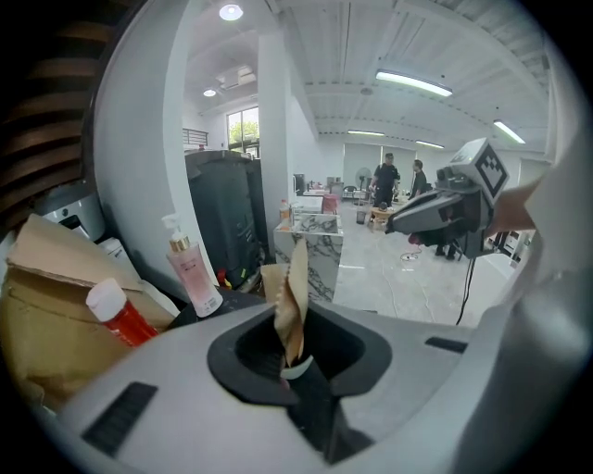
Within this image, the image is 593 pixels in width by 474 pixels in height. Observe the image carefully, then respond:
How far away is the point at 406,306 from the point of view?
50.39 inches

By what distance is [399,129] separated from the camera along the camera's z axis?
3649 millimetres

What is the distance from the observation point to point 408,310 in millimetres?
1231

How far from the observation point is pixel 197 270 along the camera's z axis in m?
0.267

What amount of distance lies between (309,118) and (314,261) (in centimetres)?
434.9

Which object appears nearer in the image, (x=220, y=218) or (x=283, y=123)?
(x=220, y=218)

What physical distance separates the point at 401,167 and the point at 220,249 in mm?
6482

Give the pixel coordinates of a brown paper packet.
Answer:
(291, 297)

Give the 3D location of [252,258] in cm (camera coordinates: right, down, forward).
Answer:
(-36.7, 20.6, 114.6)

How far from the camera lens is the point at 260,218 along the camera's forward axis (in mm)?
1394

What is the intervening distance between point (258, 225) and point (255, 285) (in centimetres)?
61.4

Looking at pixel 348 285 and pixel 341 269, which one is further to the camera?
pixel 341 269

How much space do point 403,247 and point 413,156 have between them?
4.552 meters

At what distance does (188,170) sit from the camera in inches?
24.02

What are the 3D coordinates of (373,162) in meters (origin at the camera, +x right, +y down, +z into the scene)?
(3.034, -2.811, 4.666)

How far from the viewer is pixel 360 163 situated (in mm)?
4840

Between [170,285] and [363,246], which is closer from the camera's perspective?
[170,285]

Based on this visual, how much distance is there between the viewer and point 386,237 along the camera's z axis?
9.226 ft
